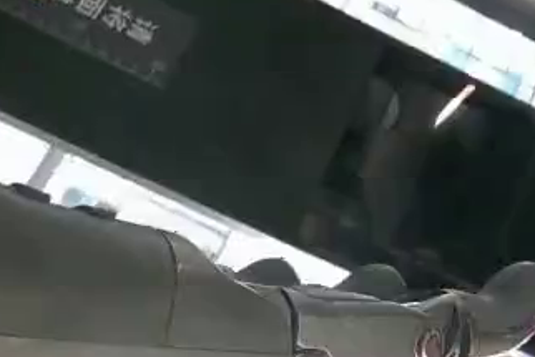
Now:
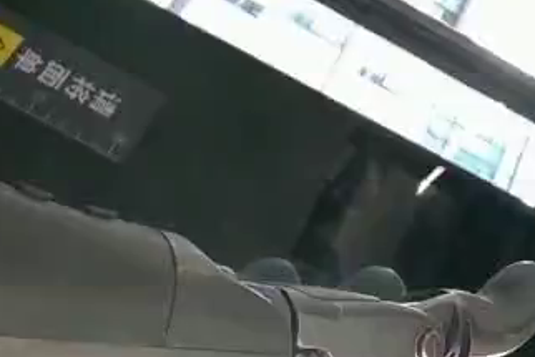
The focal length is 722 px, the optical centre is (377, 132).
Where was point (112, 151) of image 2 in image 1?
[151, 77]
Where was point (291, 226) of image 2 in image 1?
[320, 156]
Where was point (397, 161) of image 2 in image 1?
[425, 81]
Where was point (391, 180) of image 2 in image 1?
[420, 100]
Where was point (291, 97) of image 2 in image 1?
[319, 21]
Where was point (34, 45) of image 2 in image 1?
out of view
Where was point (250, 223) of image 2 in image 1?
[285, 144]
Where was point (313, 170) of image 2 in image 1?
[343, 91]
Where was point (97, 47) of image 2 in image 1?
out of view
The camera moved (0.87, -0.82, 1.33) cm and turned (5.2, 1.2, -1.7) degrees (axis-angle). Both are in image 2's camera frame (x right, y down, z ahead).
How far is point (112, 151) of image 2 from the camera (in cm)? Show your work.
In image 1: (151, 77)
Lens distortion: small
Corrected for the turn = (151, 77) rotated by (-5.2, -1.2, 1.7) degrees = (136, 136)
Parallax in x = 136 - 112 = 24 px
Pixels from centre = 136 - 377 = -241 px
Depth = (focal length * move right - pixels from centre * move ahead) / parallax = (722 * 0.87 - (-241) * 1.33) / 24 = (628.14 - (-320.53)) / 24 = 948.67 / 24 = 39.5 cm
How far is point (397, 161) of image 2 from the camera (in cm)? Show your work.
In image 1: (425, 81)
Lens distortion: small
Corrected for the turn = (425, 81) rotated by (-5.2, -1.2, 1.7) degrees = (410, 148)
Parallax in x = 410 - 397 = 13 px
Pixels from centre = 410 - 377 = 33 px
Depth = (focal length * move right - pixels from centre * move ahead) / parallax = (722 * 0.87 - 33 * 1.33) / 13 = (628.14 - 43.89) / 13 = 584.25 / 13 = 44.9 cm
